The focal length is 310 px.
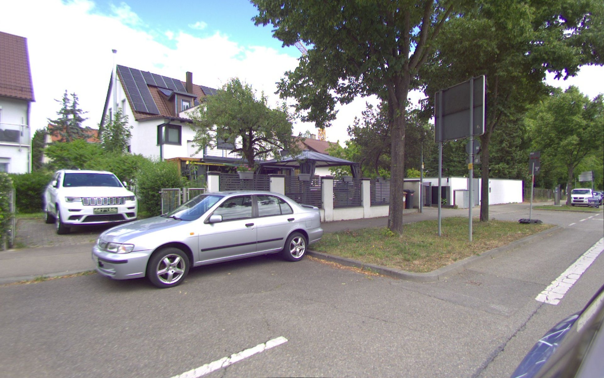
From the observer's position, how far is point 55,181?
904cm

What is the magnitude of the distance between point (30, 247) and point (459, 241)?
9.76 meters

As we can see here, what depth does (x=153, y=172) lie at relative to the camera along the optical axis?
1042 centimetres

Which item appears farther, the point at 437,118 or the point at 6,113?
the point at 6,113

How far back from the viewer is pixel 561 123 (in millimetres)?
23794

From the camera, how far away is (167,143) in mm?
19063

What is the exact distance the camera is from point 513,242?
26.1 feet

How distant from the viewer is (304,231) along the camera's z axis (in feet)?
22.0

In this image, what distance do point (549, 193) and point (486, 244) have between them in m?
38.2

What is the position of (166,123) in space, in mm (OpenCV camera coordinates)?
(-7882, -3583, 18682)

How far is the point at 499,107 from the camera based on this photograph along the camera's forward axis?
12.0 metres

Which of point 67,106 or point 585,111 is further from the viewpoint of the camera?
point 67,106

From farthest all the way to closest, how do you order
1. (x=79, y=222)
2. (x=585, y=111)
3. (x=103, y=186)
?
(x=585, y=111) > (x=103, y=186) > (x=79, y=222)

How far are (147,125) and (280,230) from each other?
18.3 metres

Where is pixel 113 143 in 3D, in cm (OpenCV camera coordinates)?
(-909, -198, 1539)

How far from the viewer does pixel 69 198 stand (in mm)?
8159

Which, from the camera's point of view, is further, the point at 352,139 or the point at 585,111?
the point at 585,111

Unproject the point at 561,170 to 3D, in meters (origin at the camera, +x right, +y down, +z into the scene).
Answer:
(31.81, -1.70, 37.75)

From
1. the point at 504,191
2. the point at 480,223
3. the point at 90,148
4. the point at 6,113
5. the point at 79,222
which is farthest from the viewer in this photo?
the point at 504,191

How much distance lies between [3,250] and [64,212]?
191 cm

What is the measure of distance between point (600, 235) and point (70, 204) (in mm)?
15764

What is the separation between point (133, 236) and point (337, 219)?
9.29 m

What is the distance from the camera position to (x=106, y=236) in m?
4.73
